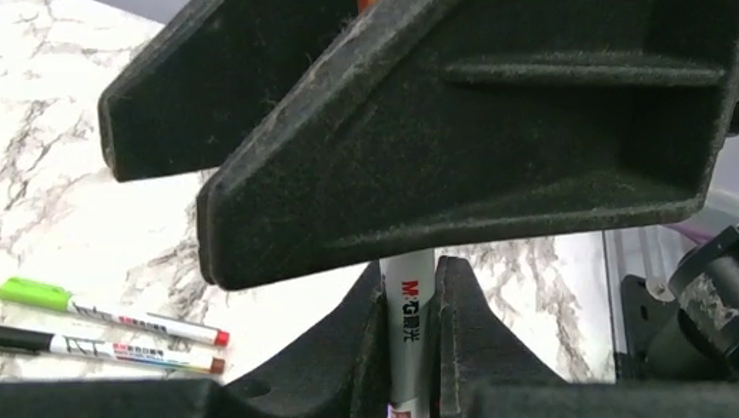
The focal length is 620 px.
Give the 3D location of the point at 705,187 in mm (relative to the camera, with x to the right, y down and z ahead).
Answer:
(56, -4, 97)

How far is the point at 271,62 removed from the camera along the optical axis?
0.361ft

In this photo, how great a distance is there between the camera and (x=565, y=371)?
471mm

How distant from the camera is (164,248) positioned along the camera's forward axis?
0.472m

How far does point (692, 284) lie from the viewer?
40.7 cm

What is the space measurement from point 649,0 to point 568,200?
0.035 m

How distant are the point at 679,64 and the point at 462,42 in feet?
0.130

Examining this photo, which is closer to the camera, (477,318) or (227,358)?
(477,318)

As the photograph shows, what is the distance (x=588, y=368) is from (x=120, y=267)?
1.168ft

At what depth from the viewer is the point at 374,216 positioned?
0.080 meters

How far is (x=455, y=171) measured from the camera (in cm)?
8.5

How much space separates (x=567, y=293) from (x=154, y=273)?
0.333 m

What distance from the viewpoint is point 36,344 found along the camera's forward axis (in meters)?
0.392

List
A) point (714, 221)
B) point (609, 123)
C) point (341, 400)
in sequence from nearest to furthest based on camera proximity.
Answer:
point (341, 400)
point (609, 123)
point (714, 221)

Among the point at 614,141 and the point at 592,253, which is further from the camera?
the point at 592,253

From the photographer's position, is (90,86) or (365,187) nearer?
(365,187)

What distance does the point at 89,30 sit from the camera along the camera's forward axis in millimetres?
639

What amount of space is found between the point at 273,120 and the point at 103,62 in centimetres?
59.9

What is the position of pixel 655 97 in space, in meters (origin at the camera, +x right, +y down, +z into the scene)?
(0.048, -0.019, 0.098)

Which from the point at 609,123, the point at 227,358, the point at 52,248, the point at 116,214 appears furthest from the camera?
the point at 116,214

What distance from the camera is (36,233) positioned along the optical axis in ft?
1.502

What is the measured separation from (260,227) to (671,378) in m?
0.470

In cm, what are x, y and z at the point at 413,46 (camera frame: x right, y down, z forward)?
(0.5, -1.9, 7.4)
